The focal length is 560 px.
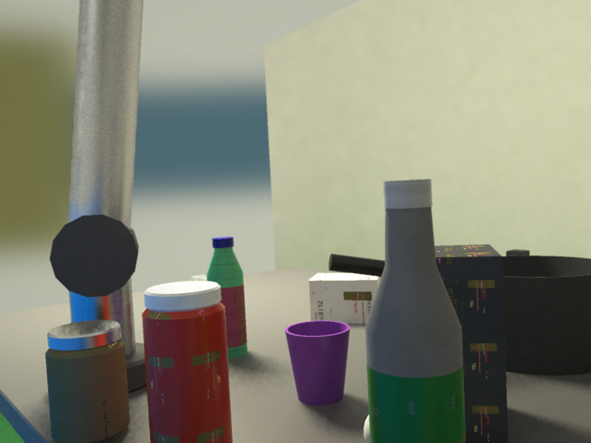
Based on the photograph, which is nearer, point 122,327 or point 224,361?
point 224,361

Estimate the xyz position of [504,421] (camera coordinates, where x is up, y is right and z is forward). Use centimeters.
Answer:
(-17.2, 17.9, 48.4)

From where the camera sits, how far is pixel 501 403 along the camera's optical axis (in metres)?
0.484

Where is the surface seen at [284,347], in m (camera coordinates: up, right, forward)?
(-0.184, -0.017, 0.823)

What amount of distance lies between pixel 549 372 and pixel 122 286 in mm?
505

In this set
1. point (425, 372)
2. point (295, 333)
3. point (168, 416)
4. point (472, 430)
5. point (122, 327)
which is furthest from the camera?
point (122, 327)

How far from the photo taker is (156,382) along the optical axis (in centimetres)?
45.5

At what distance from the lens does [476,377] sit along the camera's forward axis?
1.598 feet

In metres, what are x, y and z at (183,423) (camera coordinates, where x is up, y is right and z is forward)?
(-0.162, -0.090, 0.451)

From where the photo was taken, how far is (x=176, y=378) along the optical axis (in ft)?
1.474

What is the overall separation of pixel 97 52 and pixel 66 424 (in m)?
0.408

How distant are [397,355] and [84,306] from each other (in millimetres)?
454

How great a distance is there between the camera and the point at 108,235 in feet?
2.130

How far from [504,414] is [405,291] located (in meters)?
0.223

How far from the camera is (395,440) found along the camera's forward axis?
1.108 ft

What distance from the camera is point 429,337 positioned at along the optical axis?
12.95 inches

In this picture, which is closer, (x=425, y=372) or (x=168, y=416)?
(x=425, y=372)

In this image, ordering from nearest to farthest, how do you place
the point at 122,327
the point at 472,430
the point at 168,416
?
1. the point at 168,416
2. the point at 472,430
3. the point at 122,327

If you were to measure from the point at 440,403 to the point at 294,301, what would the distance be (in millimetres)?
834

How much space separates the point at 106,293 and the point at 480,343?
0.413 m

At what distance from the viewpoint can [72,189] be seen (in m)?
0.668

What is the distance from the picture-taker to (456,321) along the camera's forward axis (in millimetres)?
343
